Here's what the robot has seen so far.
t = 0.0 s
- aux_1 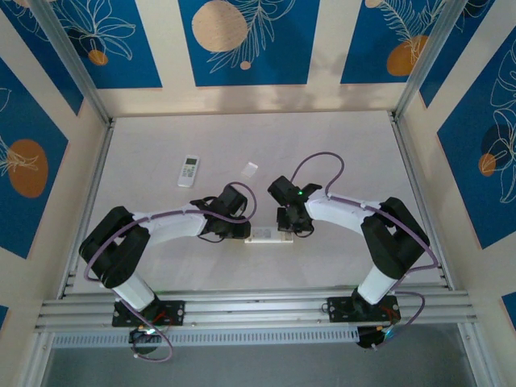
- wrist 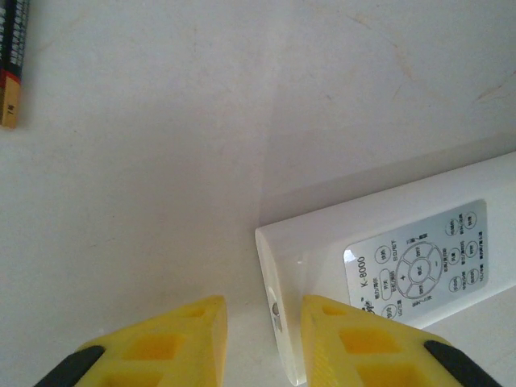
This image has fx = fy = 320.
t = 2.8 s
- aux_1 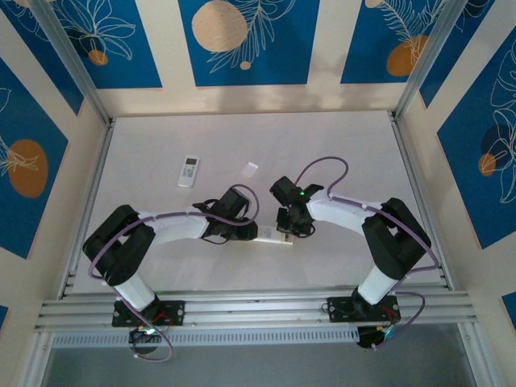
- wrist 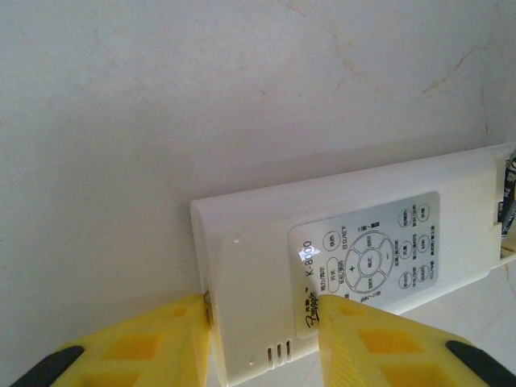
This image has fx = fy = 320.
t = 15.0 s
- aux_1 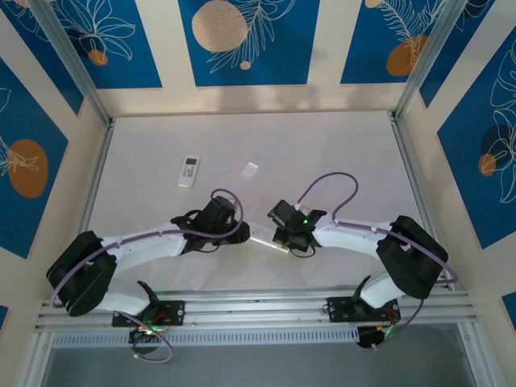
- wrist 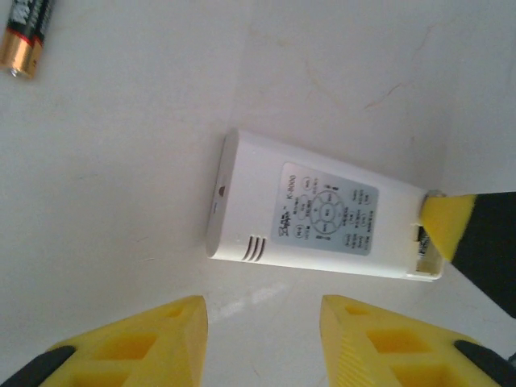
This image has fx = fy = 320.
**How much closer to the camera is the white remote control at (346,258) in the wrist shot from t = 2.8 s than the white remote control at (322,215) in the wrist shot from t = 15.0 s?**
5.1 cm

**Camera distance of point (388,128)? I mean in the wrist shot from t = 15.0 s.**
19.0 cm

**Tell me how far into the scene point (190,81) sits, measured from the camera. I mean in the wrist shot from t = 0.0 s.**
9.1 cm

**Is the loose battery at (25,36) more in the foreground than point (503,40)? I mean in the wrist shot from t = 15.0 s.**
yes

